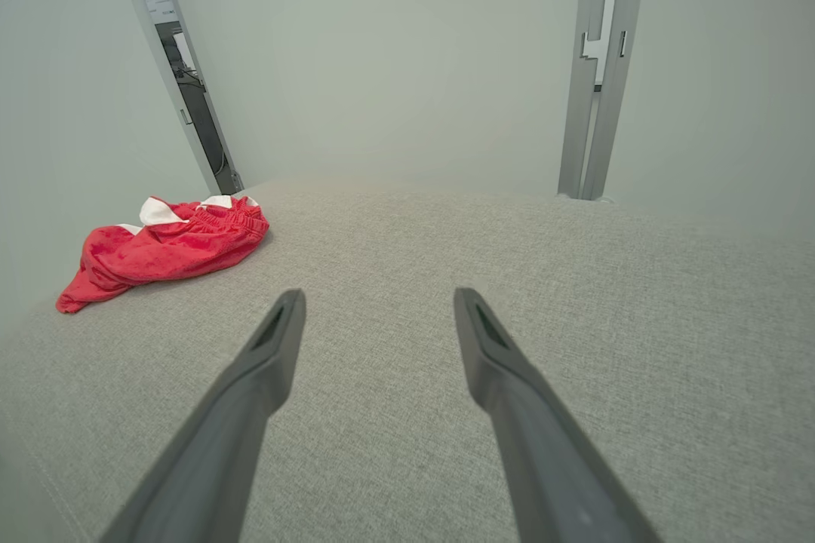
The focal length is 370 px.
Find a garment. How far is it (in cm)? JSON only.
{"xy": [165, 250], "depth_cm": 38.4}
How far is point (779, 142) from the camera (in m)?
0.49
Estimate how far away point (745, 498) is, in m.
0.15
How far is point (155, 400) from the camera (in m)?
0.27
